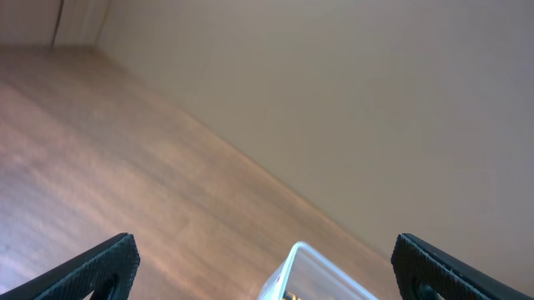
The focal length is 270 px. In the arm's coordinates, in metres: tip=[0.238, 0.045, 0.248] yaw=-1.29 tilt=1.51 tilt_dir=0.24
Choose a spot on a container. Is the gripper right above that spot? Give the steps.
Container: pixel (313, 262)
Where the gripper would land: below the picture
Error right in the picture ≈ 0.189 m
Error up in the picture ≈ 0.181 m
Picture right, in the arm's axes = (cos(yaw), sin(yaw)) = (cos(-1.29), sin(-1.29)) = (0.277, -0.961)
Picture up, in the arm's axes = (-sin(yaw), cos(yaw)) = (0.961, 0.277)
Move = error right * picture right + error up * picture up = 0.189 * (0.277, -0.961) + 0.181 * (0.961, 0.277) = (0.226, -0.131) m
Target = tip + move = (0.238, 0.045) + (0.226, -0.131) = (0.464, -0.086) m
Length of the move = sqrt(0.226^2 + (-0.131)^2) = 0.261 m
Lined up (within 0.02 m)? 0.261 >= 0.02, so no
